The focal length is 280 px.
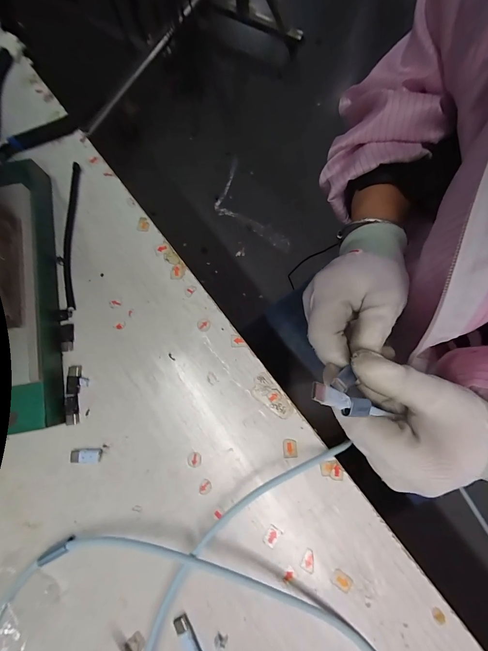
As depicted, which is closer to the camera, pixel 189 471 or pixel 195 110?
pixel 189 471

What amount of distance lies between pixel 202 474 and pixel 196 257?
2.917ft

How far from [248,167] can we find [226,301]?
1.725ft

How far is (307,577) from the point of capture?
175 millimetres

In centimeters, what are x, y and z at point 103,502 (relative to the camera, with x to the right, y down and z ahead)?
(-9.5, 12.0, 18.8)

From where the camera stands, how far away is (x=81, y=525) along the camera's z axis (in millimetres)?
186

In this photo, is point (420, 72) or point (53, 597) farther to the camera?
point (420, 72)

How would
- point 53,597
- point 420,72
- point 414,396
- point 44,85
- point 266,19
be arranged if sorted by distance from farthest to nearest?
point 266,19 > point 44,85 > point 420,72 > point 53,597 > point 414,396

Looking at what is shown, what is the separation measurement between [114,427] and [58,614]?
0.381 ft

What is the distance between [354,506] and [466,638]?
3.72 inches

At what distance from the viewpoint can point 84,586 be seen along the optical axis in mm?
180

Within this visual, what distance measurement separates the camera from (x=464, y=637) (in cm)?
16.8

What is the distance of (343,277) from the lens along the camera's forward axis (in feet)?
0.624

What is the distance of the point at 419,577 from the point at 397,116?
33.0 cm

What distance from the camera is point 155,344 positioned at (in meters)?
0.207

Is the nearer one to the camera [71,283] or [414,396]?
[414,396]

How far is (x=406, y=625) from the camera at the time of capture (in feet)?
0.556

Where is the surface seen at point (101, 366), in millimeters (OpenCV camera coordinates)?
(-105, 30, 205)

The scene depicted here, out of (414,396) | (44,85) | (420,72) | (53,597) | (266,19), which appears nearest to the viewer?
(414,396)

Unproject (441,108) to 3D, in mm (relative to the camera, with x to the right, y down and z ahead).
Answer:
(150, -165, 211)

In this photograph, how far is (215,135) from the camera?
133.0 cm

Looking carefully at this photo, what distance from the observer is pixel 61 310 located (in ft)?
0.694

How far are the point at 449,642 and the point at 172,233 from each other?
3.785 feet
